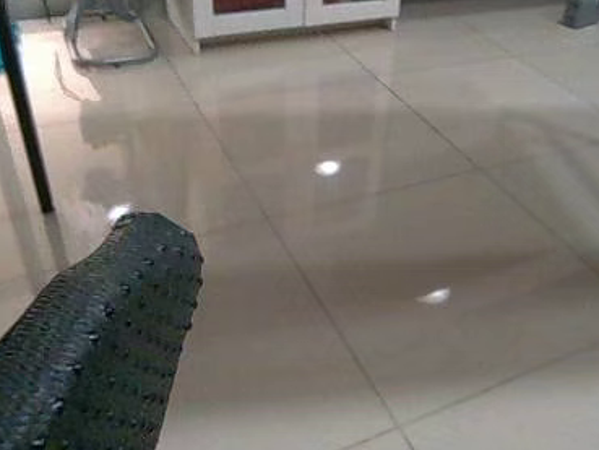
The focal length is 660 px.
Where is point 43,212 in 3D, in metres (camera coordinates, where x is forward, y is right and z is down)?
(1.331, -0.491, -0.026)

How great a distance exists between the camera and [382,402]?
989mm

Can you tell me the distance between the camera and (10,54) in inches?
45.28

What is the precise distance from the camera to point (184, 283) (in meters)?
0.101

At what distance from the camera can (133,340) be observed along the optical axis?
81mm

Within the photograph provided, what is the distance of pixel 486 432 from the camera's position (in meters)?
0.948

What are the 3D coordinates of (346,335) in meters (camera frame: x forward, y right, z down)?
(1.089, 0.079, 0.182)

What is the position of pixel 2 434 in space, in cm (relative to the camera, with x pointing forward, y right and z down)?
(6.2, -2.6, 1.8)

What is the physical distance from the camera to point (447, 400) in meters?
0.990

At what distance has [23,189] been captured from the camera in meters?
1.391

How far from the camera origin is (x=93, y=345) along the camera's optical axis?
0.233ft

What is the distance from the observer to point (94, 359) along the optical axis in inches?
2.80
